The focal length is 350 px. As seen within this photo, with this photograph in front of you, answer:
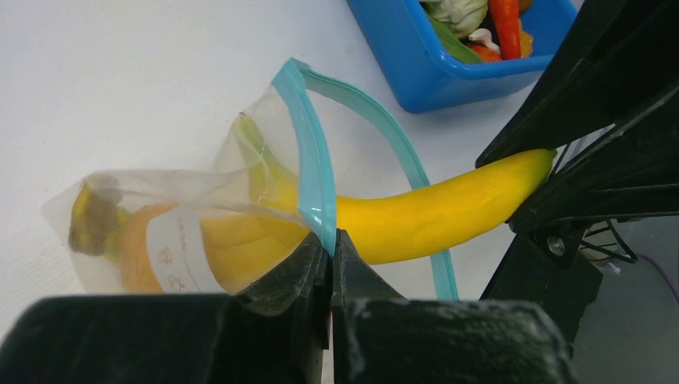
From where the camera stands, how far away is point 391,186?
0.436 metres

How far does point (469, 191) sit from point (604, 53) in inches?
3.29

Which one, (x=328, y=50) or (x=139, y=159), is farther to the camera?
(x=328, y=50)

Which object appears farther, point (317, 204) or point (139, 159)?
point (139, 159)

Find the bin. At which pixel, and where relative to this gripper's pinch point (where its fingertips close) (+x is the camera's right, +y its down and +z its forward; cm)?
[408, 72], offset (8.6, -17.3, 28.9)

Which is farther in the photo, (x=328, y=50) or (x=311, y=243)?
(x=328, y=50)

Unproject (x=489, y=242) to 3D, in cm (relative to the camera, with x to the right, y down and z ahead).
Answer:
(19.2, 6.0, 45.7)

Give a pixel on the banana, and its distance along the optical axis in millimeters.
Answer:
[433, 211], 170 millimeters

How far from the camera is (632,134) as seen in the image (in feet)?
0.436

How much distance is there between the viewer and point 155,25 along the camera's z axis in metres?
0.411

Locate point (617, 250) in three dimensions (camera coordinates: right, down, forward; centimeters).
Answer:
(42.1, 8.4, 52.9)

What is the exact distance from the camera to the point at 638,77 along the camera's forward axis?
0.160 m

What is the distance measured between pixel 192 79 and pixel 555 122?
0.374 m

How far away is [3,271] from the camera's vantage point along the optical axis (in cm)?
27.9

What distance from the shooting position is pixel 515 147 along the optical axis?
7.23 inches

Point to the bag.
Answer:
(241,160)

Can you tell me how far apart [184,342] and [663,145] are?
16.7 centimetres

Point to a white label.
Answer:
(153, 249)

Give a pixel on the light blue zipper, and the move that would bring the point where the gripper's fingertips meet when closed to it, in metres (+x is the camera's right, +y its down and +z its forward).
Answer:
(316, 177), offset (-0.007, -0.024, -0.003)

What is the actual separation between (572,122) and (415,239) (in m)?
0.104

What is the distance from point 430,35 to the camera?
1.225ft

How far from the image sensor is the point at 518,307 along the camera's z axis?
0.112 ft
